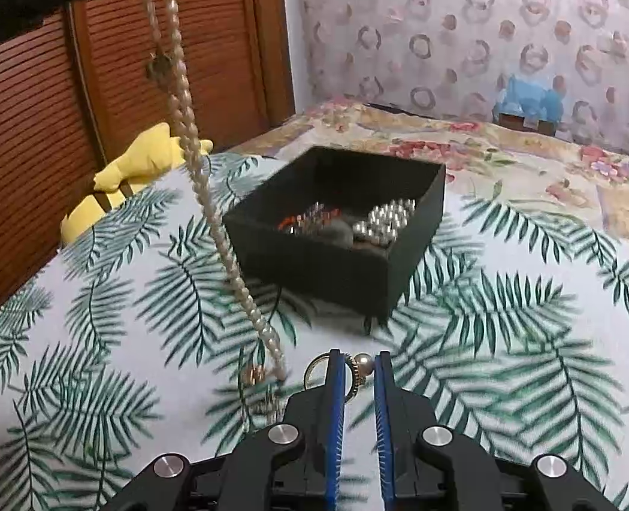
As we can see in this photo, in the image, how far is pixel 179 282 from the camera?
0.302 m

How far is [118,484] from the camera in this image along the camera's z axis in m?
0.166

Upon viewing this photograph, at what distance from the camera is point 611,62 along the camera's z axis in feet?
4.005

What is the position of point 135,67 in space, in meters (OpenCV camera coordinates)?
(-0.538, -0.545, 0.888)

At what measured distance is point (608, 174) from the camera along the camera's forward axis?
0.925 metres

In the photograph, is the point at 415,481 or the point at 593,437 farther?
the point at 593,437

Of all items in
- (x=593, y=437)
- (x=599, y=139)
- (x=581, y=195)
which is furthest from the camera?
(x=599, y=139)

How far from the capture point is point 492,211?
0.314m

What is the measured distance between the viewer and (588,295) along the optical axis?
21.7 centimetres

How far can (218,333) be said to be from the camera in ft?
0.820

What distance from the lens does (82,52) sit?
72.2cm

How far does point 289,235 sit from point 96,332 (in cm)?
19.1

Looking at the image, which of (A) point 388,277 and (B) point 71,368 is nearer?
(A) point 388,277

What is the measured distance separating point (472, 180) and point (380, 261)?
0.889 meters

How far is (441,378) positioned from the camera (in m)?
0.195

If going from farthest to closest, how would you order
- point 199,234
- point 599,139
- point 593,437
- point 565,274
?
point 599,139
point 199,234
point 565,274
point 593,437

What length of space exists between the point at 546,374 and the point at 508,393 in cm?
2.9

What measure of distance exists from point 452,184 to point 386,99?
1375mm

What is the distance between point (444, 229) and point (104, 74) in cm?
98.9

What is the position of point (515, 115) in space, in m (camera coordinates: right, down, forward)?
(0.996, -0.731, 1.578)

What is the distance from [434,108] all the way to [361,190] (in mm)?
1942

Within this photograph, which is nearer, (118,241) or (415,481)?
(415,481)

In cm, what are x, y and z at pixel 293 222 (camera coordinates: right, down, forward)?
(-1.9, -2.9, 33.1)
